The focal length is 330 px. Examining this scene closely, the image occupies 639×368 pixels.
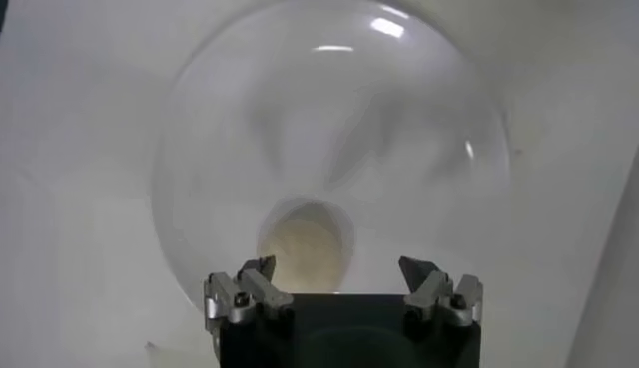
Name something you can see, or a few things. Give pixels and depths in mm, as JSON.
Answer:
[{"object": "white plate", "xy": [419, 161], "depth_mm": 313}]

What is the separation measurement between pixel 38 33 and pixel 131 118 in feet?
0.336

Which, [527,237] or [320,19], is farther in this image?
[527,237]

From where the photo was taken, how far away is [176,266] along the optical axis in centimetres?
30.2

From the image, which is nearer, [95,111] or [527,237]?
[95,111]

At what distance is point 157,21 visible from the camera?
0.290 m

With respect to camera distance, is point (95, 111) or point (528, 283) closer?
point (95, 111)

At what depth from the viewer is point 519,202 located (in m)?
0.332

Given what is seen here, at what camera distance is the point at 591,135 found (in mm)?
335

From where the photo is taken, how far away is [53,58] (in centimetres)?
28.3

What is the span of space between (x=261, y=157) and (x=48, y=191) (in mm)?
192

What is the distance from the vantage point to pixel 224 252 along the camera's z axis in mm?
304

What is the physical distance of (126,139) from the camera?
29.4cm

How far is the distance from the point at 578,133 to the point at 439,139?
154 millimetres

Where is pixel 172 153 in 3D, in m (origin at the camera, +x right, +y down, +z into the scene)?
(-0.133, -0.028, 0.286)

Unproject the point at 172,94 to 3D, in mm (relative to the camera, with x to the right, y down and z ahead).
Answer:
(-137, -82, 295)

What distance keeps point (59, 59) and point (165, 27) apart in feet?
0.312

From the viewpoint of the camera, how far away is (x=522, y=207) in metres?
0.333
